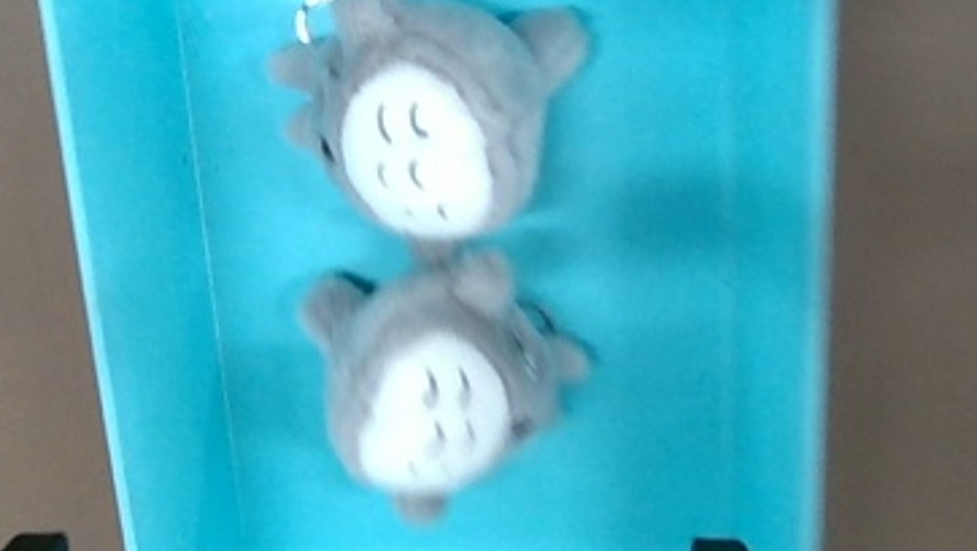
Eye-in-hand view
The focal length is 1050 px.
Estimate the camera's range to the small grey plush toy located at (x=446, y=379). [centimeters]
about 38.0 centimeters
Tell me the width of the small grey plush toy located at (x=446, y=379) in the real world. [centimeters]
about 9.0 centimeters
